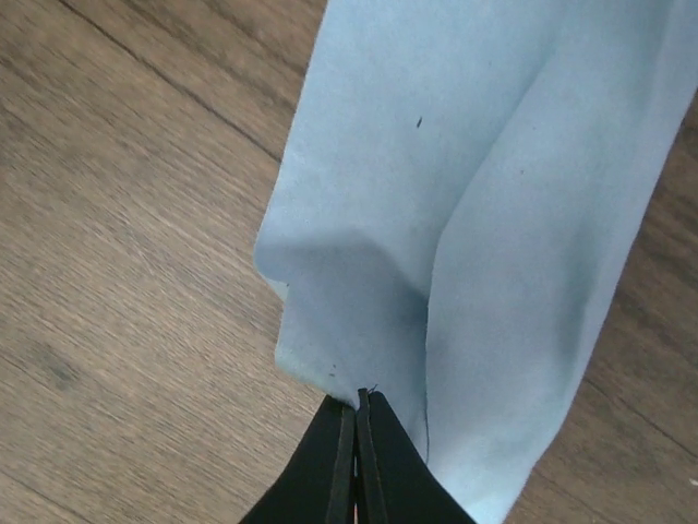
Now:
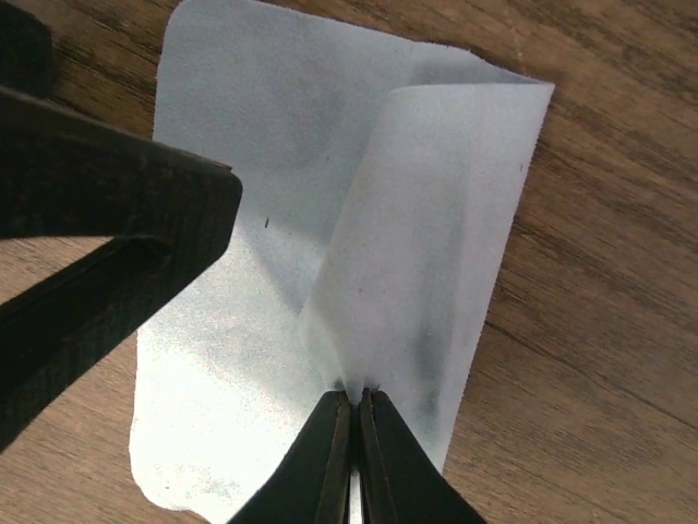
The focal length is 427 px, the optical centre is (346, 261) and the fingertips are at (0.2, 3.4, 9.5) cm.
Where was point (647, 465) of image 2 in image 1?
[645, 481]
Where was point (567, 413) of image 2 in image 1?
[585, 428]
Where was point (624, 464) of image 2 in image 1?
[626, 478]
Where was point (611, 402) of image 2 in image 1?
[624, 422]
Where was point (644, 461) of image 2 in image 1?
[643, 477]
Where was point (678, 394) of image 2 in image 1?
[681, 422]
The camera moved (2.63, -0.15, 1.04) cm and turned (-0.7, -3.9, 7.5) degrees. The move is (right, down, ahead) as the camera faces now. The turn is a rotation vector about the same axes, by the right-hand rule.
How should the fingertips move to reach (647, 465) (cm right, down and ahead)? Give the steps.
Same point in image 1: (645, 481)
Lens distortion: small
Corrected for the turn = (645, 481) rotated by (0.7, 3.9, -7.5) degrees = (716, 442)
Parallax in x = 716 - 647 = 69 px
Pixels from centre = 716 - 346 = 370 px
Depth = (focal length * move right - pixels from centre * move ahead) / parallax = (427 * 2.63 - 370 * 1.04) / 69 = (1123.01 - 384.8) / 69 = 738.21 / 69 = 10.7 cm
Right of the camera = (x - centre x) * depth / focal length = (647 - 346) * 10.7 / 427 = 7.5 cm
Down from the camera = (y - centre y) * depth / focal length = (465 - 261) * 10.7 / 427 = 5.1 cm
From the fingertips = (right, down, depth) - fingertips = (7.5, 5.1, 10.7) - (0.2, 3.4, 9.5) = (7.3, 1.7, 1.2) cm
Is that point where the fingertips would close? no
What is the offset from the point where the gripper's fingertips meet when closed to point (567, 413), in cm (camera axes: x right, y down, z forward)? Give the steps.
Same point in image 1: (585, 428)
Lens distortion: small
Corrected for the turn = (585, 428) rotated by (0.7, 3.9, -7.5) degrees = (644, 393)
Parallax in x = 644 - 567 = 77 px
Pixels from centre = 644 - 346 = 298 px
Depth = (focal length * move right - pixels from centre * move ahead) / parallax = (427 * 2.63 - 298 * 1.04) / 77 = (1123.01 - 309.92) / 77 = 813.09 / 77 = 10.6 cm
Right of the camera = (x - centre x) * depth / focal length = (567 - 346) * 10.6 / 427 = 5.5 cm
Down from the camera = (y - centre y) * depth / focal length = (413 - 261) * 10.6 / 427 = 3.8 cm
From the fingertips = (right, down, depth) - fingertips = (5.5, 3.8, 10.6) - (0.2, 3.4, 9.5) = (5.3, 0.4, 1.1) cm
Is that point where the fingertips would close? no
